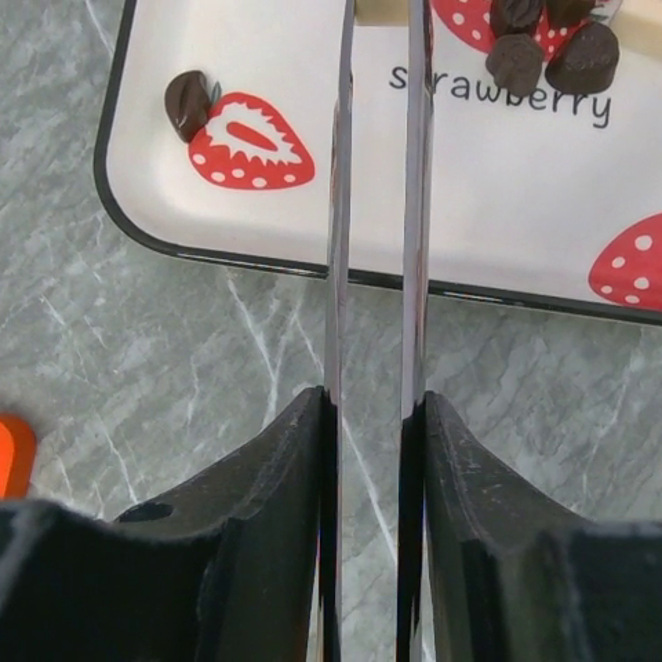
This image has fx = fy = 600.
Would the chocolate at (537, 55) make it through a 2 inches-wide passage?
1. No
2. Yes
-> 2
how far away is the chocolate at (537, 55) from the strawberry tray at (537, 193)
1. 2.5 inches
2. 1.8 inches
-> 1
